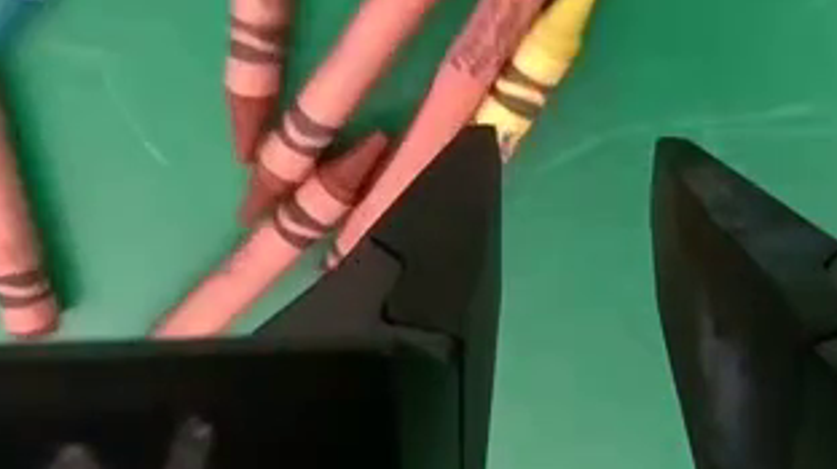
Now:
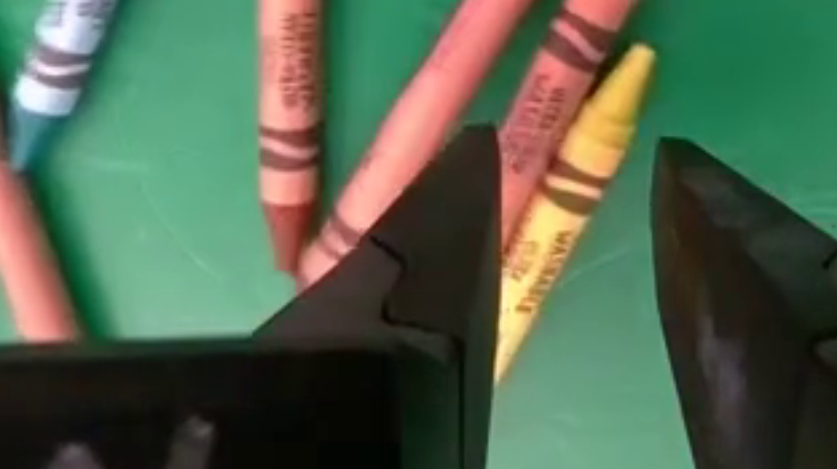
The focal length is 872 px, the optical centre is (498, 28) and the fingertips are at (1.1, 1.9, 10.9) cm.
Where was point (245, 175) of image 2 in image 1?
[213, 65]
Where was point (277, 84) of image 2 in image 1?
out of view
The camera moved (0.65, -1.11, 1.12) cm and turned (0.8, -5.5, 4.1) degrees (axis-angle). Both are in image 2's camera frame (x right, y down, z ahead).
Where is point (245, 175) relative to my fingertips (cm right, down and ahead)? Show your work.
Match in image 1: (213, 65)
Lens distortion: small
With the camera's turn undone = (213, 65) rotated by (-0.8, 5.5, -4.1) degrees = (307, 93)
Shift in y = 93 - 175 = -82 px
Pixels from centre = 93 - 28 = 65 px
Depth = (focal length * move down - pixels from centre * move ahead) / shift = (872 * (-1.11) - 65 * 1.12) / (-82) = (-967.92 - 72.8) / (-82) = -1040.72 / (-82) = 12.7 cm
Right of the camera = (x - centre x) * depth / focal length = (245 - 498) * 12.7 / 872 = -3.7 cm
Down from the camera = (y - centre y) * depth / focal length = (175 - 28) * 12.7 / 872 = 2.1 cm
From the fingertips = (right, down, depth) - fingertips = (-3.7, 2.1, 12.7) - (1.1, 1.9, 10.9) = (-4.8, 0.2, 1.8) cm
Would the fingertips close on that exact spot? no
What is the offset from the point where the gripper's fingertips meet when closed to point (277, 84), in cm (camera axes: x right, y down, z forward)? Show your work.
Match in image 1: out of view, so can't triangulate
Depth ~ 12.3 cm
Right of the camera = (x - centre x) * depth / focal length = (277 - 498) * 12.3 / 872 = -3.1 cm
Down from the camera = (y - centre y) * depth / focal length = (84 - 28) * 12.3 / 872 = 0.8 cm
From the fingertips = (right, down, depth) - fingertips = (-3.1, 0.8, 12.3) - (1.1, 1.9, 10.9) = (-4.2, -1.1, 1.4) cm
Would the fingertips close on that exact spot? no
